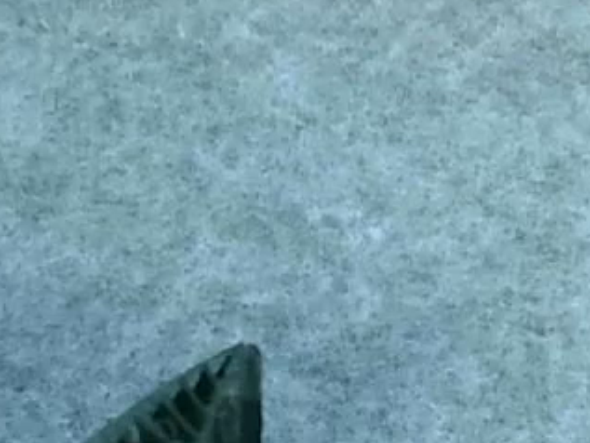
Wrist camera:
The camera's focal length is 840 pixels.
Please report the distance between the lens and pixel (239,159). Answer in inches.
7 inches
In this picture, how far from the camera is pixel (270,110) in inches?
7 inches
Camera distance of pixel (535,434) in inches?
6 inches
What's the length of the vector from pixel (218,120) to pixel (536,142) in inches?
3 inches
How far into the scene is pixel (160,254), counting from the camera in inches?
7 inches
